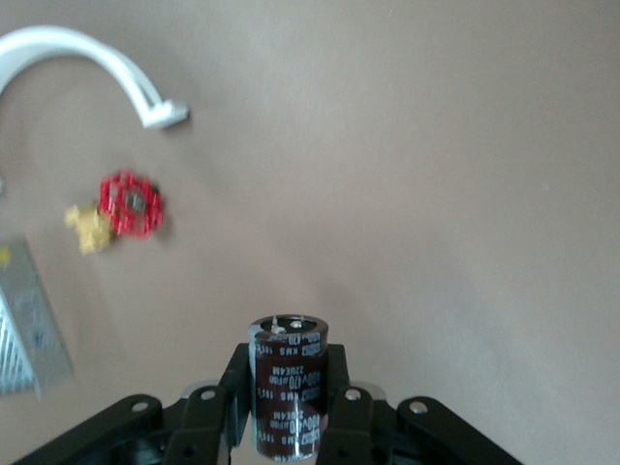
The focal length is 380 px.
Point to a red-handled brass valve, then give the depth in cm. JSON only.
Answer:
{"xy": [132, 202], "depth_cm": 27.6}

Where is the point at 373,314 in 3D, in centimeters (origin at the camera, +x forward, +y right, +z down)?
(31.4, 5.0, 6.5)

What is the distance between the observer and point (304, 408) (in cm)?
12.9

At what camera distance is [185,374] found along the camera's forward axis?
336mm

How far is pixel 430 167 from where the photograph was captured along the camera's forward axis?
290 mm

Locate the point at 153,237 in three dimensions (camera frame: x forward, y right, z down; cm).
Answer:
(31.5, -13.4, 0.1)

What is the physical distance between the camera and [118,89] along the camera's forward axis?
11.62 inches

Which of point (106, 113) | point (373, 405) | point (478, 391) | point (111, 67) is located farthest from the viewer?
point (478, 391)

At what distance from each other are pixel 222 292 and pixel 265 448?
20.0 cm

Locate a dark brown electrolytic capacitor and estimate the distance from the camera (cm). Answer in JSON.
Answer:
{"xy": [288, 387], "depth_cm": 12.7}

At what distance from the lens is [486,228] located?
0.296 m

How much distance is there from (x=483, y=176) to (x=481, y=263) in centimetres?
6.9

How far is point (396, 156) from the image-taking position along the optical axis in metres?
0.290

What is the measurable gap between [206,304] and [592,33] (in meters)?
0.359

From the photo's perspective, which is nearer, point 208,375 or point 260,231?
point 260,231

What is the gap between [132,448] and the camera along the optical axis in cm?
10.3

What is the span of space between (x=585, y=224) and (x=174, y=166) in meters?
0.328

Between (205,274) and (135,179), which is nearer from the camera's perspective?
(135,179)

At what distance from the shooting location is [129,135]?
0.987ft
